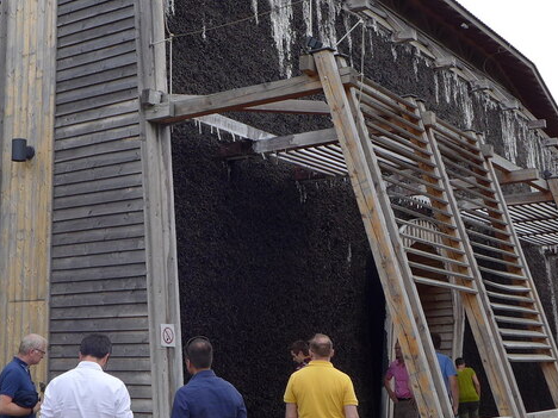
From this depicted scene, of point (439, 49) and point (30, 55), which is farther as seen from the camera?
point (439, 49)

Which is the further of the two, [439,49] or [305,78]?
[439,49]

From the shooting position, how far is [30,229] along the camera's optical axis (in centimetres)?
954

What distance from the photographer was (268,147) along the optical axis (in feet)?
33.6

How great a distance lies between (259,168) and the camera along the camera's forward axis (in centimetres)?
1069

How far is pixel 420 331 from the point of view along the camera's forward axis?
276 inches

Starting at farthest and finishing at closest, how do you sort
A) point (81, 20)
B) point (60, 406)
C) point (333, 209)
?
point (333, 209)
point (81, 20)
point (60, 406)

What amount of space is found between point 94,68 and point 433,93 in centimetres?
879

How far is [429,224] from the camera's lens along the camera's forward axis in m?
8.68

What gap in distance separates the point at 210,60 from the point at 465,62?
413 inches

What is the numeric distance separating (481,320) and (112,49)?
4.82m

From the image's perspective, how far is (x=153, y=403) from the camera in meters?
8.33

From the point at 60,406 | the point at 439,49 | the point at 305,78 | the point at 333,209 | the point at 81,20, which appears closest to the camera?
the point at 60,406

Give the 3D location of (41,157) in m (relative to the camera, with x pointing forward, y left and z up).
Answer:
(9.68, 2.74, 0.59)

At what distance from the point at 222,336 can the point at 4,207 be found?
299cm

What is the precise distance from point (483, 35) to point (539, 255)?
4982 millimetres

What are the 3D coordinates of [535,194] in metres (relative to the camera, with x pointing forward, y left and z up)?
(12.09, -3.47, 0.20)

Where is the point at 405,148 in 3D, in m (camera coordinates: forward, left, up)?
(8.50, -1.22, 0.60)

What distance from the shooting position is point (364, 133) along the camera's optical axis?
7.58 metres

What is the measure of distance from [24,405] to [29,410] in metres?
0.05

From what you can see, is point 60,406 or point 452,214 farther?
point 452,214

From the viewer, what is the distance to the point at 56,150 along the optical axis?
958cm

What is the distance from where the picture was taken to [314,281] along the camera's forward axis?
11.3 m
